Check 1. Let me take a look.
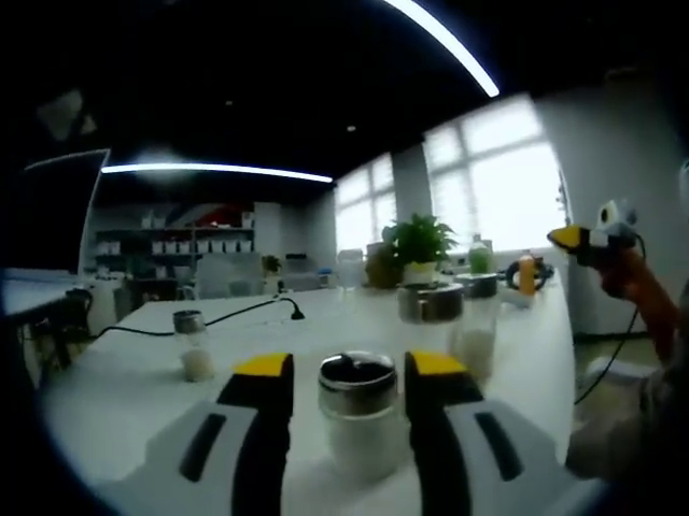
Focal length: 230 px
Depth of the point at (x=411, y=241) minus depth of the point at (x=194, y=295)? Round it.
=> -1.1 m
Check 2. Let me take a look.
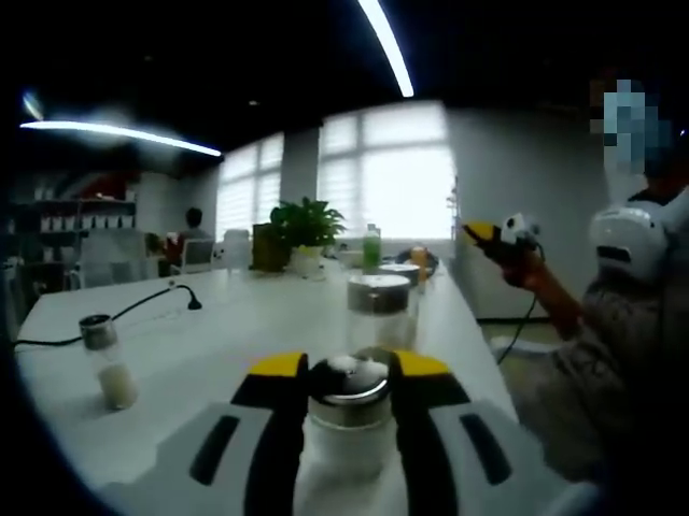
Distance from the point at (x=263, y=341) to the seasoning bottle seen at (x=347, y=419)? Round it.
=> 0.3 m
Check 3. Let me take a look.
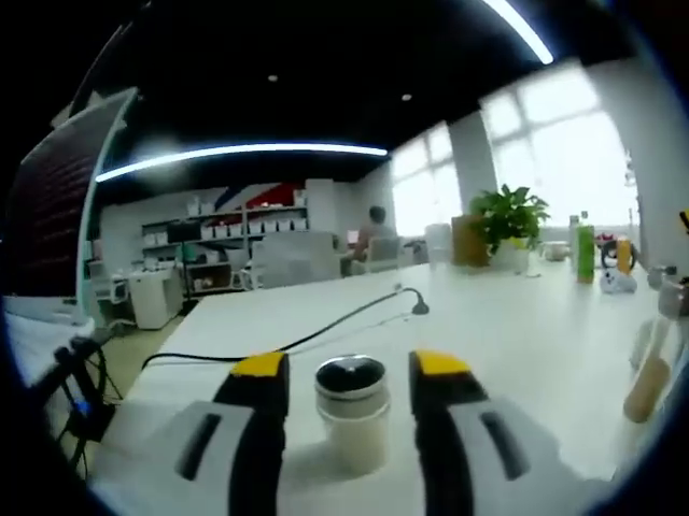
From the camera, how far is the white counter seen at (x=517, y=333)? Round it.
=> 0.3 m
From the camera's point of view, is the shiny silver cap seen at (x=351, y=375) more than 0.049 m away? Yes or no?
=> yes
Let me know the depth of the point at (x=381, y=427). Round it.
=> 0.1 m
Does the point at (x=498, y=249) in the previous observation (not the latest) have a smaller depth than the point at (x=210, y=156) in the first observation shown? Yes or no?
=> yes
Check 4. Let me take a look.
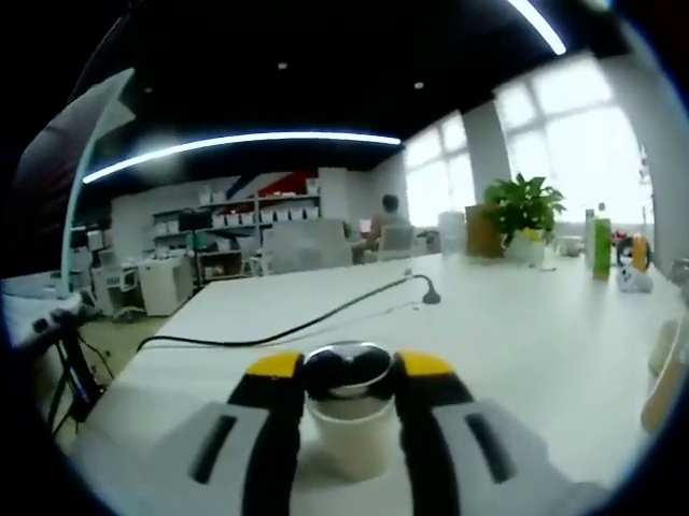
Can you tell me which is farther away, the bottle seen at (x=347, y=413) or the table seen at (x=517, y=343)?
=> the table
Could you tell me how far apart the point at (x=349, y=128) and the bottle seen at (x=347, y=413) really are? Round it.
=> 4.3 m
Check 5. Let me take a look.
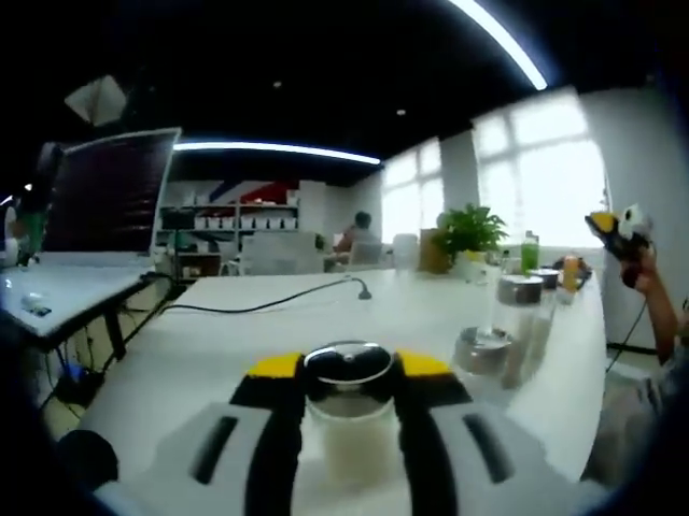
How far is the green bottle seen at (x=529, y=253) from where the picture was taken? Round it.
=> 0.6 m
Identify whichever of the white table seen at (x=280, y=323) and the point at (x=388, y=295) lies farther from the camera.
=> the point at (x=388, y=295)
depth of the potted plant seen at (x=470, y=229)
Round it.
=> 0.9 m
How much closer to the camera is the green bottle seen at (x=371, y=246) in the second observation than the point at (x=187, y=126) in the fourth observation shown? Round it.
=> 1.7 m
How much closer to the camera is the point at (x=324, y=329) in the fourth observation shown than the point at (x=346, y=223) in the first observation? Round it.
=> 4.1 m
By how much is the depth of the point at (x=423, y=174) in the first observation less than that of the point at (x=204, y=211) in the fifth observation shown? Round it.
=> 1.5 m
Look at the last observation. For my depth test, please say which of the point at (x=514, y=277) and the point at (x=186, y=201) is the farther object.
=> the point at (x=186, y=201)
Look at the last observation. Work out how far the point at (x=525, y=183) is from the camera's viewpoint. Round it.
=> 1.9 m
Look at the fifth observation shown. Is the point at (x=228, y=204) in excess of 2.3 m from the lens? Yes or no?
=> yes
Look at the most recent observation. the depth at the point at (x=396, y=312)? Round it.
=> 0.5 m
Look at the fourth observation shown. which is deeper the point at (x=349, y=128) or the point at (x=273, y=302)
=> the point at (x=349, y=128)
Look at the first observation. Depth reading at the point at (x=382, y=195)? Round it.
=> 3.6 m
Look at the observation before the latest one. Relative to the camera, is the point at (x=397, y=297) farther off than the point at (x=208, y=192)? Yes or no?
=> no
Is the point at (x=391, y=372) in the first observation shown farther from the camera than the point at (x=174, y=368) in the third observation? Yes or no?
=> no
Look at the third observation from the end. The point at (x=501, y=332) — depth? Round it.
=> 0.3 m
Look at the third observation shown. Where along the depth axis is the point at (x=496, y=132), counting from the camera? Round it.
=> 2.1 m
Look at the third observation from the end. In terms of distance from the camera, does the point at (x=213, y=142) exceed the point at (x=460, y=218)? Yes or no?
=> yes
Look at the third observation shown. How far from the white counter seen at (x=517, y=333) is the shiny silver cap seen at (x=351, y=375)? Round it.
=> 0.3 m
